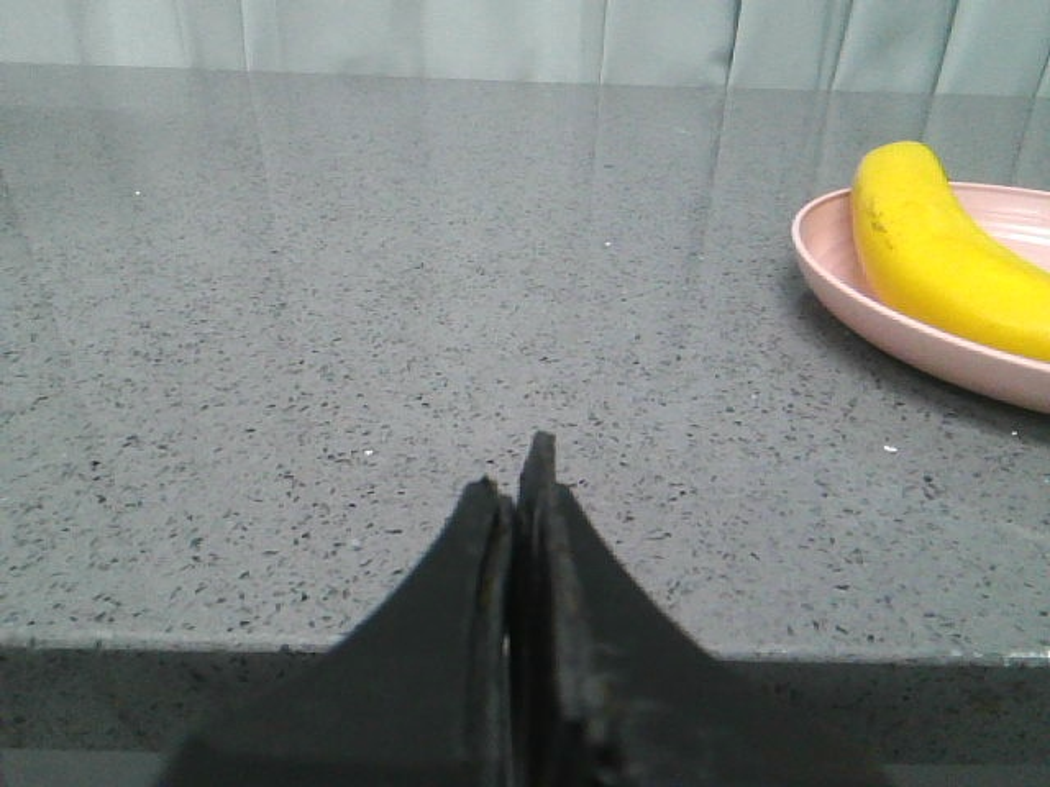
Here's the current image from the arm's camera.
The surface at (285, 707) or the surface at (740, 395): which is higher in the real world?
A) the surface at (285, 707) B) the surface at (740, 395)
A
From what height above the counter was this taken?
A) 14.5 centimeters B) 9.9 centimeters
A
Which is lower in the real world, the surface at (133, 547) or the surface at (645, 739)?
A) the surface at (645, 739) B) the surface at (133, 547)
B
